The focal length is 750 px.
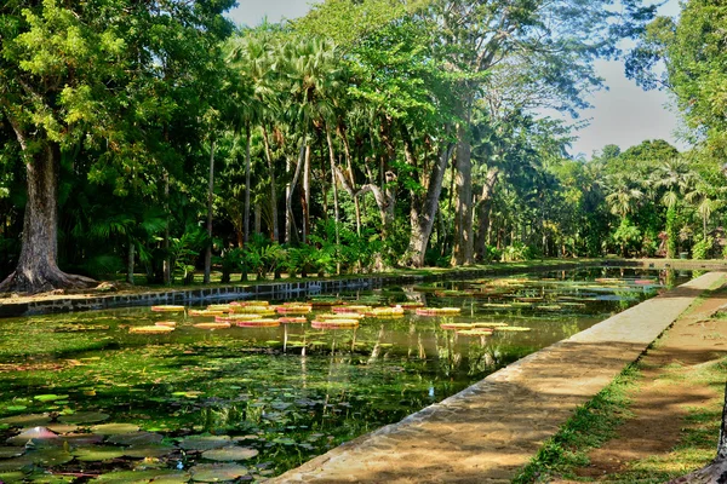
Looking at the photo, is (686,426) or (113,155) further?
(113,155)

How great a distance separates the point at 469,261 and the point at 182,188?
1860 cm

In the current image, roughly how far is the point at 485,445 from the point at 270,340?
6.39m

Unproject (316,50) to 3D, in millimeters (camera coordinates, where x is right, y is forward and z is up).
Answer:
(-1554, 25109, 6398)

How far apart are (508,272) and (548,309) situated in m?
17.9

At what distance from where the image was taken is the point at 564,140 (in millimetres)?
41188

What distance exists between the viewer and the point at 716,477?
3.27m

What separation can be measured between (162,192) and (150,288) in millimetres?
3154

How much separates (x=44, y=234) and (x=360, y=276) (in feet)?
34.5

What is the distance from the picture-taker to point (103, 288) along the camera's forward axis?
53.2ft

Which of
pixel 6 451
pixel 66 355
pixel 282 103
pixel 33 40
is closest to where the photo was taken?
pixel 6 451

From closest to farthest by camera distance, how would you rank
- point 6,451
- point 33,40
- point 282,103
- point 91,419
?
point 6,451, point 91,419, point 33,40, point 282,103

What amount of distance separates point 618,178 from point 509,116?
22.7 metres

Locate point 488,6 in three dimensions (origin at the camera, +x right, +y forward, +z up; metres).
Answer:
(5.22, 31.36, 9.81)

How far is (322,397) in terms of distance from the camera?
6949 mm

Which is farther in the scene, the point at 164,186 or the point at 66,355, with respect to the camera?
the point at 164,186

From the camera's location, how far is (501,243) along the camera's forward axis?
184 ft

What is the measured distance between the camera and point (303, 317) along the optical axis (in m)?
13.0

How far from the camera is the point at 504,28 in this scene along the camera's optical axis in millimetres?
32938

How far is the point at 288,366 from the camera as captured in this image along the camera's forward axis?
8648 millimetres

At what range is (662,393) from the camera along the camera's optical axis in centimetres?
674

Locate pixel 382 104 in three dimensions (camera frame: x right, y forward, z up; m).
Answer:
(0.67, 27.06, 4.94)
